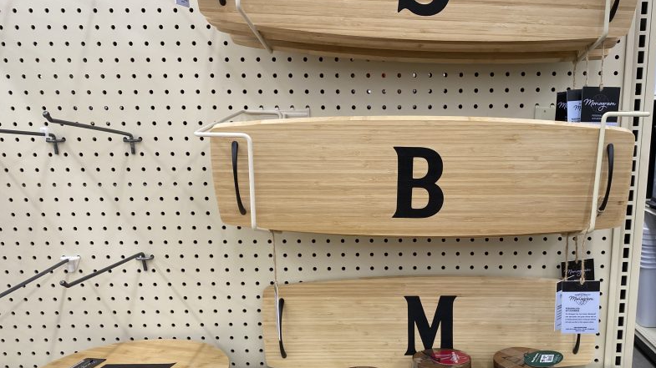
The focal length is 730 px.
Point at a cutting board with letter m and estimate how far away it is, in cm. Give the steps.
Position in the image: (414, 322)
Endpoints: (265, 325), (591, 335)
Span in pixels = √((591 − 265)² + (335 − 325)²) = 326 px
Real span ≈ 57.3 cm
Distance from the camera = focal length × real span ÷ span in pixels = 730 × 57.3 ÷ 326 = 128.3 cm
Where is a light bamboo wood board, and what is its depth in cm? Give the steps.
Position in the image: (450, 205)
Endpoints: (215, 174), (628, 178)
Span in pixels = √((628 − 215)² + (178 − 174)²) = 413 px
Real span ≈ 60.7 cm
Distance from the camera = focal length × real span ÷ span in pixels = 730 × 60.7 ÷ 413 = 107.3 cm
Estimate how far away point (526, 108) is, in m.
1.229
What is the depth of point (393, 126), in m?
1.040
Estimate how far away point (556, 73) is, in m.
1.215
